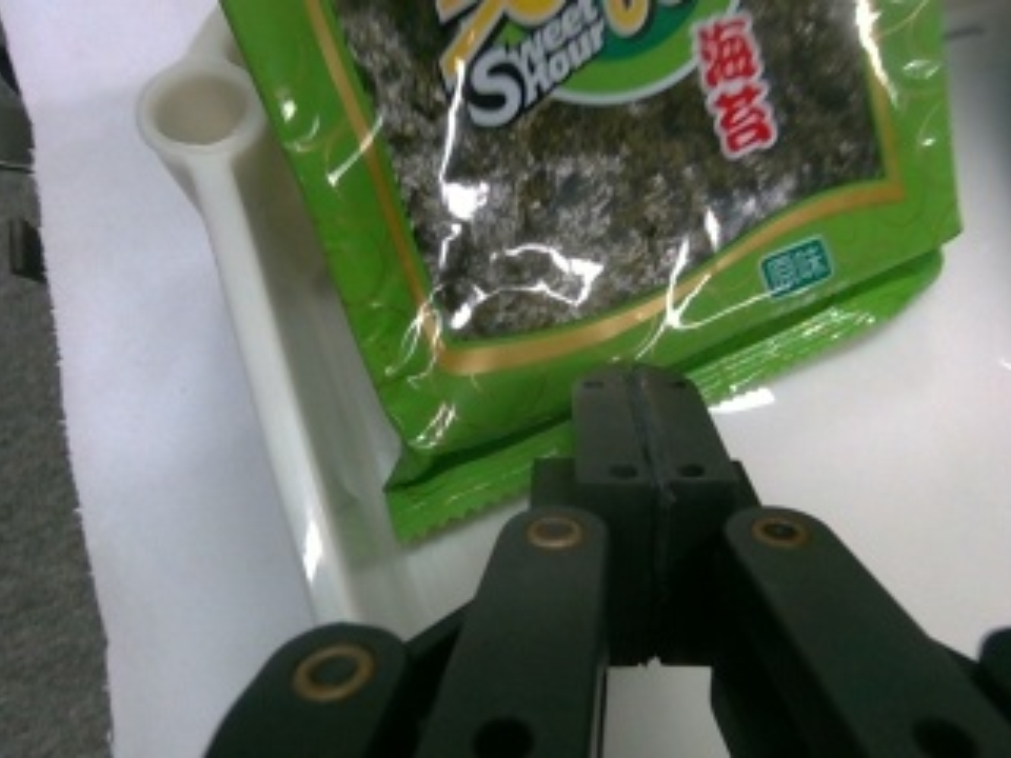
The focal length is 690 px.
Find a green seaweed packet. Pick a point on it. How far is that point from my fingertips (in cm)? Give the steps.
Where the fingertips would meet: pixel (621, 424), depth ≈ 11.4 cm
Green seaweed packet: pixel (620, 181), depth ≈ 10.7 cm
Forward = object depth − fingertip depth = 10.7 − 11.4 = -0.7 cm
Right of the fingertips ≈ -0.1 cm
Down from the fingertips ≈ -3.8 cm
Total distance = √(forward² + right² + down²) = √((-0.7)² + (-0.1)² + (-3.8)²) = 3.9 cm
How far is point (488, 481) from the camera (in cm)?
11.2
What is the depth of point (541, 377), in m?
0.107
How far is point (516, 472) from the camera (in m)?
0.106
